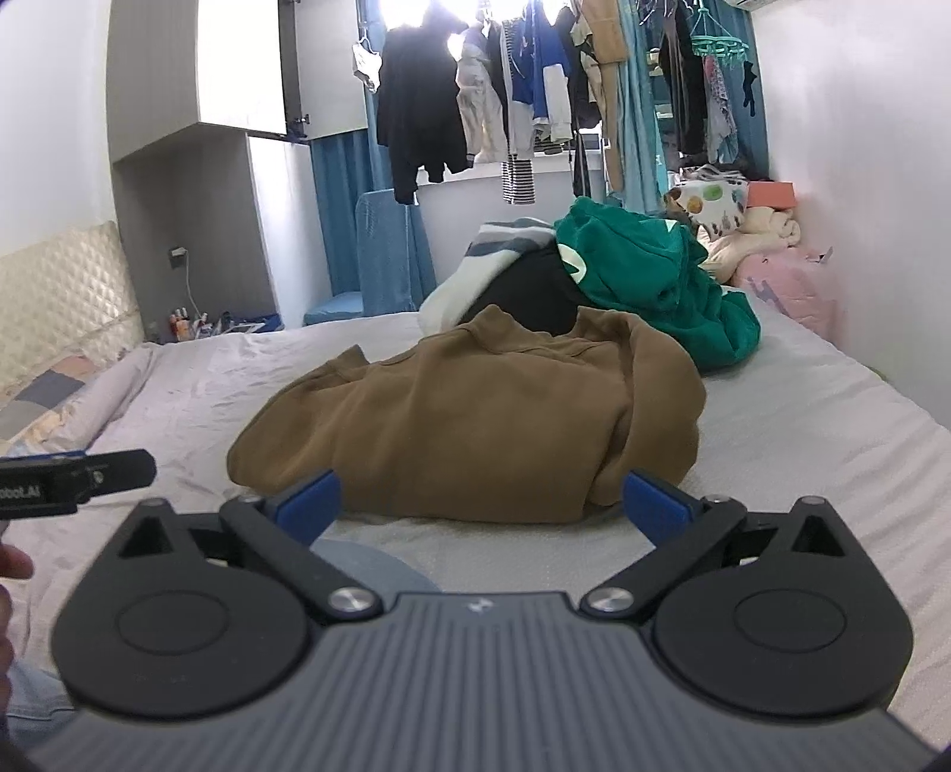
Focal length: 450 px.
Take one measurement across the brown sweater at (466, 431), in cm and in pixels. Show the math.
Real size ≈ 22.7 cm
Edges: (464, 520), (469, 322)
Size in the image = √((469 − 464)² + (520 − 322)²) = 198 px
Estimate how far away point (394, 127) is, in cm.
158.0
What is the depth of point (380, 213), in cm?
201.6
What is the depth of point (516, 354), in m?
0.500
